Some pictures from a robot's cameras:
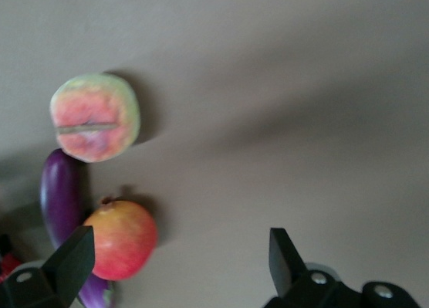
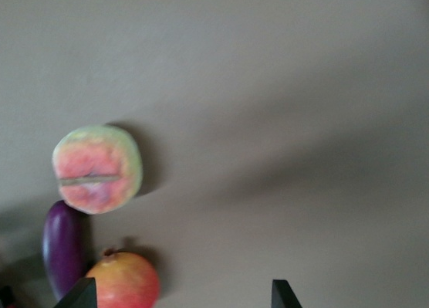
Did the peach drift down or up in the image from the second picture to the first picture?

up

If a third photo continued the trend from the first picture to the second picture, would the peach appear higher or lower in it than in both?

lower

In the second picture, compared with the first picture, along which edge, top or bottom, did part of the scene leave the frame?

bottom

